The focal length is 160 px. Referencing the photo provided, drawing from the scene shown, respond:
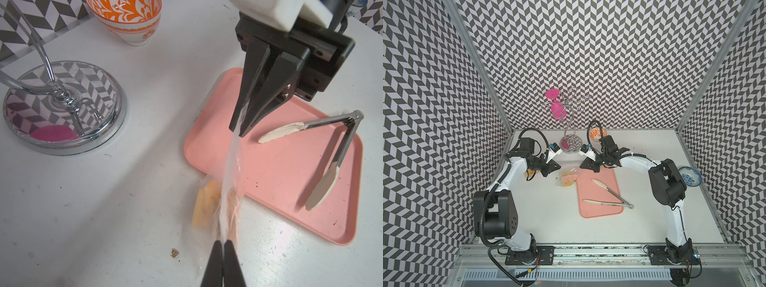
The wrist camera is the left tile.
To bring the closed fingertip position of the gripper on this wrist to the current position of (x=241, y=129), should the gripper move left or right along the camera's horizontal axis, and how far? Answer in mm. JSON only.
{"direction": "right", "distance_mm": 39}

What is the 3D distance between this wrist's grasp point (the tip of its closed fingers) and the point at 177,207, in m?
0.152

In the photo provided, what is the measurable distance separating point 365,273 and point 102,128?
1.525 ft

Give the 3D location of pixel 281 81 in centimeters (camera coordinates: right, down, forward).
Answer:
(7.9, -5.1, 13.4)

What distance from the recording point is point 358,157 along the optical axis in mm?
260

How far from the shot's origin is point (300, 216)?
0.757ft

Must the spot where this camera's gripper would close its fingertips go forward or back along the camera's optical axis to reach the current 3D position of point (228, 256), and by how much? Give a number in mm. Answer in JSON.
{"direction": "back", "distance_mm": 19}

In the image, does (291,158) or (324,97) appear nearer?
(291,158)

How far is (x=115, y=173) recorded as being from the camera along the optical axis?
25.4 centimetres

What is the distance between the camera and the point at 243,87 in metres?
0.154

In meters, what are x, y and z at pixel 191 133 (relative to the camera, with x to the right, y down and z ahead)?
(0.002, -0.015, 0.277)

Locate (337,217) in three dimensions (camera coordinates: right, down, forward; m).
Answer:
(0.241, 0.115, 0.230)

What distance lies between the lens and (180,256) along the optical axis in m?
0.213

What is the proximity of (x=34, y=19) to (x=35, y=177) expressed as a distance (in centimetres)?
27.1

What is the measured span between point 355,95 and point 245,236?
39.0 centimetres

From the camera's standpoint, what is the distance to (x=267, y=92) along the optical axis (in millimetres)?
143

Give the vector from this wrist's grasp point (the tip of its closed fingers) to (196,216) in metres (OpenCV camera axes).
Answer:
(-0.006, 0.045, 0.139)

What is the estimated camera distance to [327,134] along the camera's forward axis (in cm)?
28.2

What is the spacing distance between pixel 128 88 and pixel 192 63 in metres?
0.133

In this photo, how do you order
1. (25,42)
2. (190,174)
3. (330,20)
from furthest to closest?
(25,42) → (190,174) → (330,20)

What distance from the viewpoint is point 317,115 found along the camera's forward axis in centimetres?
29.6

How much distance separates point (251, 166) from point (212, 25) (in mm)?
324

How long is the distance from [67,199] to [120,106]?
145mm

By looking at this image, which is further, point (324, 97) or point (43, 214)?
point (324, 97)

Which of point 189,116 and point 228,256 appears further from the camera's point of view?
point 189,116

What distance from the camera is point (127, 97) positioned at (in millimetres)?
304

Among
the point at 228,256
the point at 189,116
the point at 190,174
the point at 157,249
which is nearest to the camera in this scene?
the point at 228,256
